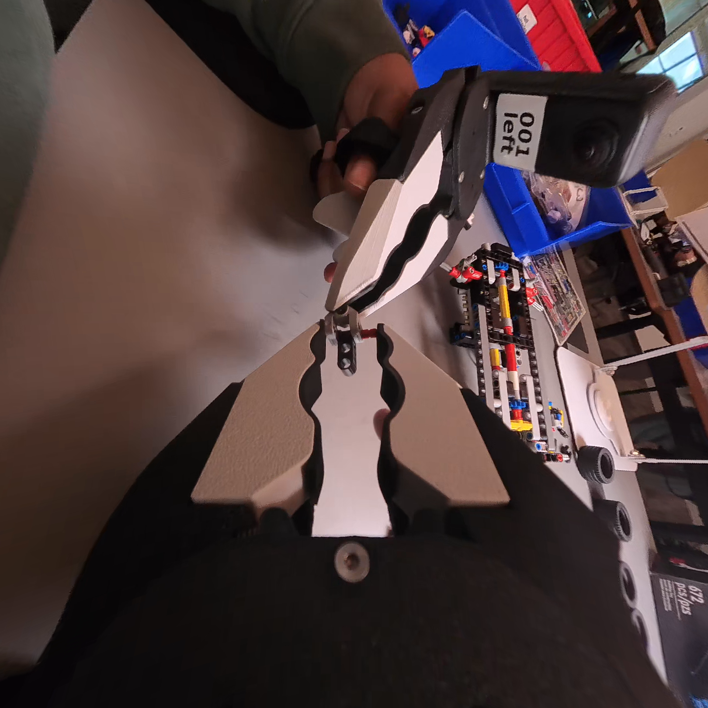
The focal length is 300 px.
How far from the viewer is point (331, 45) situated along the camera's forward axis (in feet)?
0.627

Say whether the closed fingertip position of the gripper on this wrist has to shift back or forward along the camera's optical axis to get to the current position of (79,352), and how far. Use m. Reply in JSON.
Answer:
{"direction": "back", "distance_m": 0.023}

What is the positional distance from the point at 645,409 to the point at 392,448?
2992 mm

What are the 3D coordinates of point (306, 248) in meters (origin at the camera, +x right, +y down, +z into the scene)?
(-0.035, -0.078, 0.220)

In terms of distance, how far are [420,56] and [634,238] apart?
1.741m

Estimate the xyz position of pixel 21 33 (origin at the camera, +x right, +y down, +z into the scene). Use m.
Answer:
(-0.140, -0.135, 0.125)

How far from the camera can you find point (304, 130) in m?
0.261

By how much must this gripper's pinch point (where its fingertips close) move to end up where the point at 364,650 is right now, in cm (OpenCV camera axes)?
(0.1, 5.5, -11.2)

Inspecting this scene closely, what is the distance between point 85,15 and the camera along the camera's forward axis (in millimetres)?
172

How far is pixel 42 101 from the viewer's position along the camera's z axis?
0.461 feet

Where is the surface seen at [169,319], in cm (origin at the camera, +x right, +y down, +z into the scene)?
(-9.6, -1.8, 15.4)

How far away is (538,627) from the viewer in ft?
0.140

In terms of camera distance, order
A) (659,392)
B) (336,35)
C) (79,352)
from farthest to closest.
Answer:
1. (659,392)
2. (336,35)
3. (79,352)

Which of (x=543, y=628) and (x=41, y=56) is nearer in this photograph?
(x=543, y=628)

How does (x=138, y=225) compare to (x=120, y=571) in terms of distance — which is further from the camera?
(x=138, y=225)

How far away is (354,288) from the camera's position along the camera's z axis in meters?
0.137

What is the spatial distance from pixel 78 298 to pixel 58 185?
5.9 centimetres

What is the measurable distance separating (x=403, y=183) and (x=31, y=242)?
0.167 m

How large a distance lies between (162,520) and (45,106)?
0.208 metres

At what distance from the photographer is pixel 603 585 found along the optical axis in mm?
50

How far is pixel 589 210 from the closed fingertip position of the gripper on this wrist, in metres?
0.670

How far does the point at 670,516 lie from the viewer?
1.939m

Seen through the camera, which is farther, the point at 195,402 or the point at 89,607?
the point at 195,402

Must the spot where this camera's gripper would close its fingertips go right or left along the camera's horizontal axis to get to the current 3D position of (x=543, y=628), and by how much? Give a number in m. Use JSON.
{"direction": "right", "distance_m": 0.027}

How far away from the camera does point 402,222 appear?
0.472 ft

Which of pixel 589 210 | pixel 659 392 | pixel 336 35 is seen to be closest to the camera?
pixel 336 35

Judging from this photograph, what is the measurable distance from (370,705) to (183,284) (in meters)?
0.178
